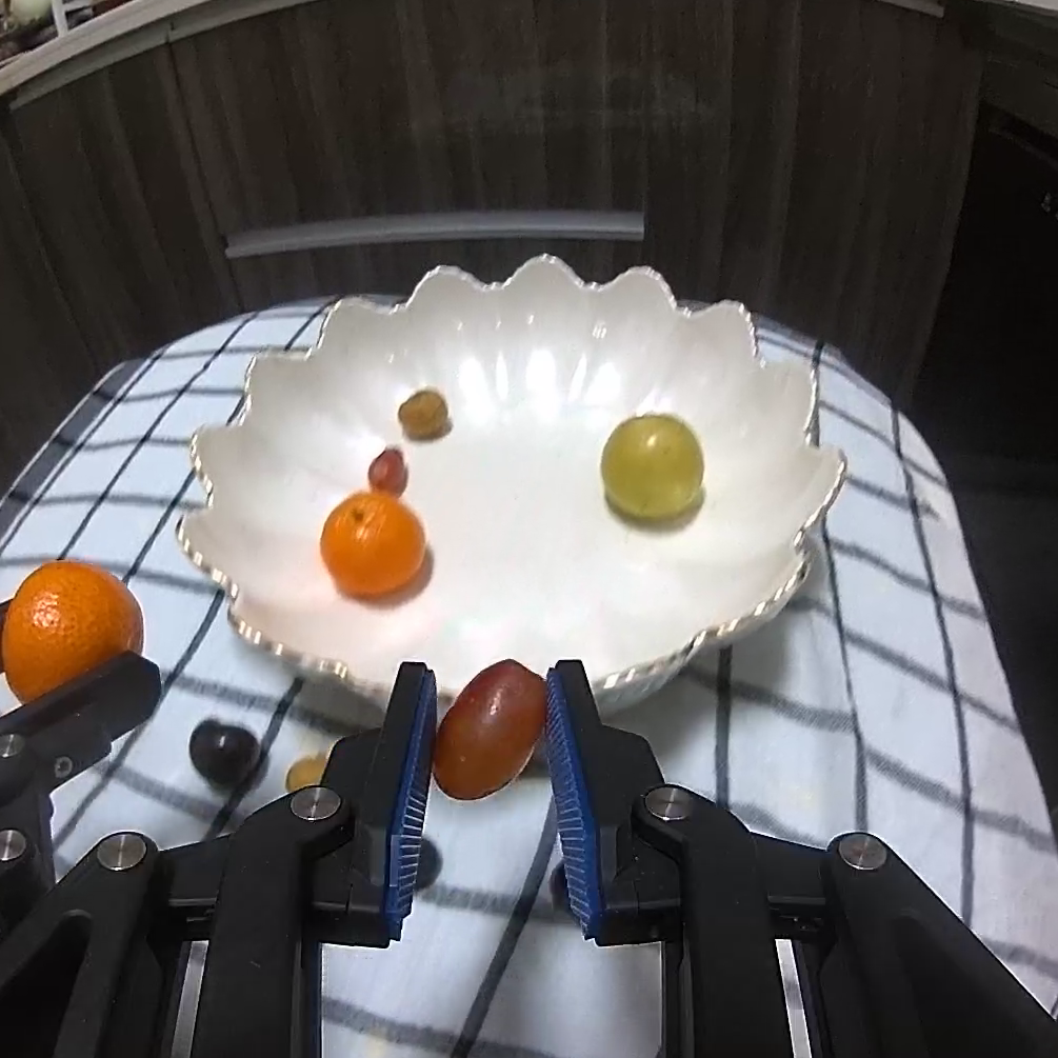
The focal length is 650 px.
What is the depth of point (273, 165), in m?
0.742
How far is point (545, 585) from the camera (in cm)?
27.9
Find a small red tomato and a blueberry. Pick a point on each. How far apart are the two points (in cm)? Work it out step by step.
Small red tomato: at (488, 733), depth ≈ 11.1 cm
Blueberry: at (225, 752), depth ≈ 21.9 cm
Difference in the image plane ≈ 11.3 cm
Depth difference = 21.9 - 11.1 = 10.8 cm
Distance = sqrt(difference in the image plane^2 + depth difference^2) = sqrt(11.3^2 + 10.8^2) = 15.6 cm
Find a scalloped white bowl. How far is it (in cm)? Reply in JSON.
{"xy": [541, 361], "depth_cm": 37.2}
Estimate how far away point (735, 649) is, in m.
0.249
